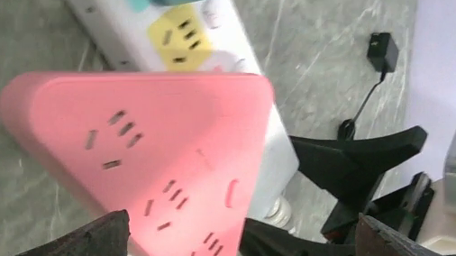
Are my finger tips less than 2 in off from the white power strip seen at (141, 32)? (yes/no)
No

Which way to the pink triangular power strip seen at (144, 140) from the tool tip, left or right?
Left

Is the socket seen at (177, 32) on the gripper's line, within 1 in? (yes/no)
No

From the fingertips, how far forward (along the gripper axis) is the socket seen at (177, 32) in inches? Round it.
5 in

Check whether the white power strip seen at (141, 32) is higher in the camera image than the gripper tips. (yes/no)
Yes

